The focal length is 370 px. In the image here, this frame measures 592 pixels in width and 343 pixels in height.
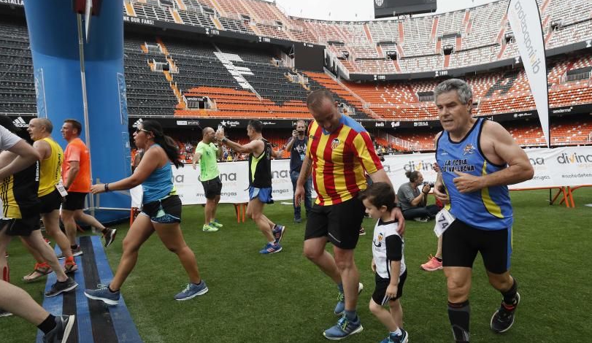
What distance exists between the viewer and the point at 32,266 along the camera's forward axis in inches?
198

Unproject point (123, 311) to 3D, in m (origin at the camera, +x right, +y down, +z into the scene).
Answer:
(-1.57, 1.28, 3.47)

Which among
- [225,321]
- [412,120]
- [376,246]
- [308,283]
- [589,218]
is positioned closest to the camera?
[376,246]

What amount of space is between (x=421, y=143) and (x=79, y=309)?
3130 centimetres

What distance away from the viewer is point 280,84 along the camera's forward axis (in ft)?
108

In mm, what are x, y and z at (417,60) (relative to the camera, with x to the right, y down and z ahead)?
(12328, -11263, 37681)

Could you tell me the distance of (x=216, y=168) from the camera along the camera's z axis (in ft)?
23.6

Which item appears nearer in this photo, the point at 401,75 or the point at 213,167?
the point at 213,167

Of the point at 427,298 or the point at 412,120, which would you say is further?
the point at 412,120

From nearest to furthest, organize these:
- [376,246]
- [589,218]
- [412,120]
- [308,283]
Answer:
[376,246] → [308,283] → [589,218] → [412,120]

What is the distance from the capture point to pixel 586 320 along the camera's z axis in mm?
2770

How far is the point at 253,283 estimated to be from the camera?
4.05 metres

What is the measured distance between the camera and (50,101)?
23.1 ft

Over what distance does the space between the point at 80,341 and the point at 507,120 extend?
32.3 meters

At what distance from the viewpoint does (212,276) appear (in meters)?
4.37

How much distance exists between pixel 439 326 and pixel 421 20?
45.4 metres

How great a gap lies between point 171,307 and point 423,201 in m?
5.47

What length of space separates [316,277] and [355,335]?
4.46ft

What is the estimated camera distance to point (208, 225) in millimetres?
7199

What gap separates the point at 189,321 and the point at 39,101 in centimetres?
614

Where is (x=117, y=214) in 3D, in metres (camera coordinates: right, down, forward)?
(-3.54, 0.87, 7.61)

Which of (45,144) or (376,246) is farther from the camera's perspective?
(45,144)

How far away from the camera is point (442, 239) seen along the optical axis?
2.41 meters
